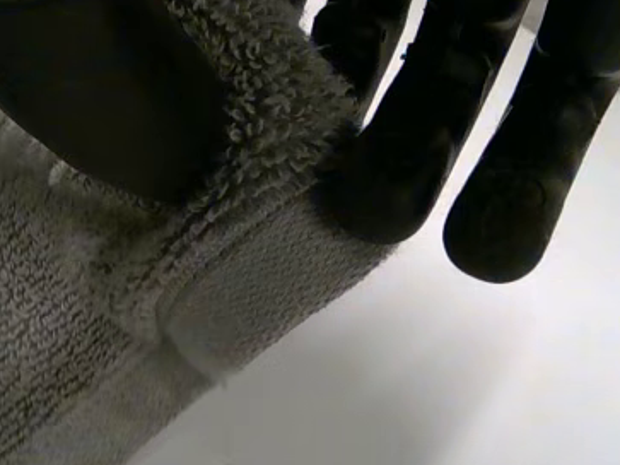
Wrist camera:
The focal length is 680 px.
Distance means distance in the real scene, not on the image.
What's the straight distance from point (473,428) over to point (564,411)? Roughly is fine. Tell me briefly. Approximately 41 millimeters.
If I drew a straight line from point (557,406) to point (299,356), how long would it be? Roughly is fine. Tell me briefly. That's roughly 93 millimeters.
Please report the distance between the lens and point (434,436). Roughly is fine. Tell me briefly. It's 193 millimeters away.
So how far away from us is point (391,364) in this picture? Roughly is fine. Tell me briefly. Roughly 208 millimeters.
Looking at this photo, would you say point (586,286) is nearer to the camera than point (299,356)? No.
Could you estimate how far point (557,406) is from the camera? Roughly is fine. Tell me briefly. It's roughly 224 millimeters from the lens.
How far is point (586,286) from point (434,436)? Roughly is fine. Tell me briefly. Estimated: 133 millimeters.
